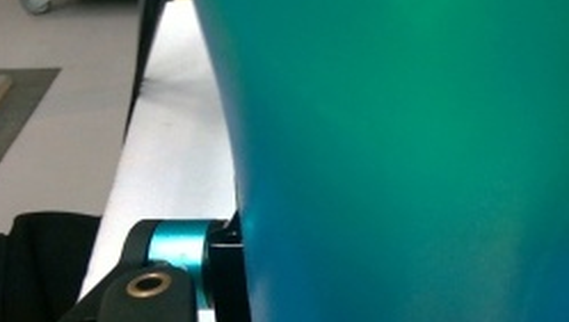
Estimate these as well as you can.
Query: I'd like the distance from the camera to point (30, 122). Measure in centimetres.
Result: About 150.9 cm
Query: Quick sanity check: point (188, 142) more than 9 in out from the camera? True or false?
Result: True
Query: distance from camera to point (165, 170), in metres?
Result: About 0.300 m
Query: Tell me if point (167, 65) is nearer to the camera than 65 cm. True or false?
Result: True
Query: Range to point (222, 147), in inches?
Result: About 12.2 in
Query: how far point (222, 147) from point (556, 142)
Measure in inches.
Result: About 10.8 in
